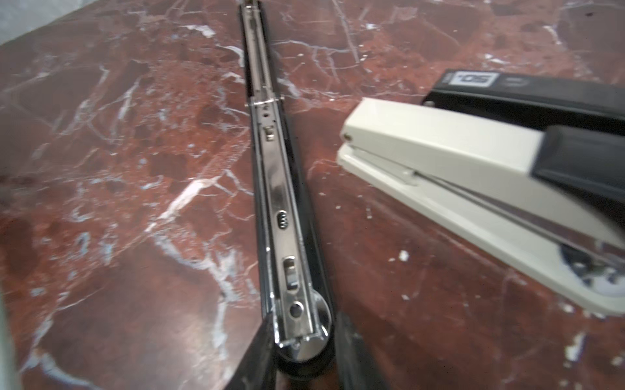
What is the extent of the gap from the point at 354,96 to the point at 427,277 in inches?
5.32

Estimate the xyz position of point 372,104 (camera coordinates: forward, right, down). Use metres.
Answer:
(0.127, 0.039, -0.050)

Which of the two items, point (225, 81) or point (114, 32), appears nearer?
point (225, 81)

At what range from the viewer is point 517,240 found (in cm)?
10.8

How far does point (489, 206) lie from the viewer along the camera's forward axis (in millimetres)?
112

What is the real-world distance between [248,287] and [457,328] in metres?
0.104

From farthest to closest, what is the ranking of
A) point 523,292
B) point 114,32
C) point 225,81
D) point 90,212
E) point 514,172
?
1. point 114,32
2. point 225,81
3. point 90,212
4. point 523,292
5. point 514,172

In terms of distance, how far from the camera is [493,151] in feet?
0.294

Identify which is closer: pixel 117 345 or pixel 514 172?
pixel 514 172

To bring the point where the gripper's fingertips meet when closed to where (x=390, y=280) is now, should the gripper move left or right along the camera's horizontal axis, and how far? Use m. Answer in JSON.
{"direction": "right", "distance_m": 0.045}

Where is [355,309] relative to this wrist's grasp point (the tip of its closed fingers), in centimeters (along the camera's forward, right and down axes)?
(1.5, 2.6, 0.2)

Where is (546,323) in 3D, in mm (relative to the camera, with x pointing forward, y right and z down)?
(100, 110, 54)

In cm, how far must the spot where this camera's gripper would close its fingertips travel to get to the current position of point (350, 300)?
3.0

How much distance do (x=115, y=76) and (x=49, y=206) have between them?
143 mm

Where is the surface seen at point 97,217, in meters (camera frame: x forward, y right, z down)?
(0.151, -0.141, 0.014)

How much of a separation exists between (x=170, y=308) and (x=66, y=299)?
0.066 m

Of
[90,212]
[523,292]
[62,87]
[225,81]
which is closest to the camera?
[523,292]

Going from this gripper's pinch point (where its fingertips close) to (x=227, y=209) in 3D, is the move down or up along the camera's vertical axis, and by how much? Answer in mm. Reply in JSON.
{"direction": "up", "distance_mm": 43}

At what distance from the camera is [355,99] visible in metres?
0.178

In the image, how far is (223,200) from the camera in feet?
0.482

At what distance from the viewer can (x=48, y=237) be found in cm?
14.8

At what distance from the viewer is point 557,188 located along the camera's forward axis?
7.8 cm

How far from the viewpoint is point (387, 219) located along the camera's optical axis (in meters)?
0.129

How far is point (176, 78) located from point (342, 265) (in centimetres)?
22.6

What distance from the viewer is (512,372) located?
0.306 feet

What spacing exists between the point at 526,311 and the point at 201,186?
191 millimetres

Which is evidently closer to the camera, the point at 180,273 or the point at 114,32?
the point at 180,273
